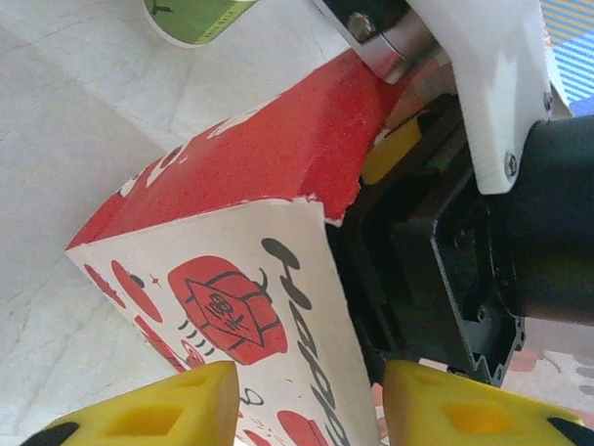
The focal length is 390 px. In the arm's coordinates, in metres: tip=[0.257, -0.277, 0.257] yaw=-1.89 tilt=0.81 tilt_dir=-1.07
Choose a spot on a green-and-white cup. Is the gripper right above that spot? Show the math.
Green-and-white cup: pixel (190, 23)
Spot straight below the gripper: (122, 311)
Gap right in the picture ≈ 0.026 m
Gap up in the picture ≈ 0.209 m
Picture right, in the arm's axes = (cos(yaw), sin(yaw)) = (cos(-1.89), sin(-1.89)) = (-0.314, -0.949)
Picture up, in the arm's axes = (-sin(yaw), cos(yaw)) = (0.949, -0.314)
Move = gap right · picture right + gap up · picture up = 0.026 · (-0.314, -0.949) + 0.209 · (0.949, -0.314) = (0.190, -0.090) m
New position = tip + move = (0.257, -0.277) + (0.190, -0.090) = (0.447, -0.367) m
Distance to move = √(0.190² + (-0.090)²) = 0.210 m
Lined up (within 0.02 m)? 0.210 ≥ 0.02, so no
